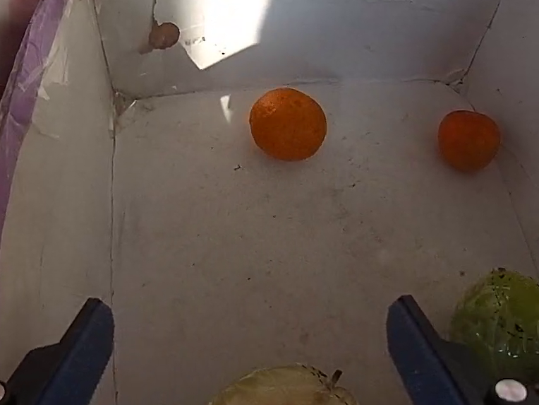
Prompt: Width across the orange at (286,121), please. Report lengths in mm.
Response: Around 42 mm, I'd say.

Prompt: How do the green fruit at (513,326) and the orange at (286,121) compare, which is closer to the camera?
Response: The green fruit is the nearer one.

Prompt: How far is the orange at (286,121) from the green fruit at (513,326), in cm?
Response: Best guess: 15 cm.

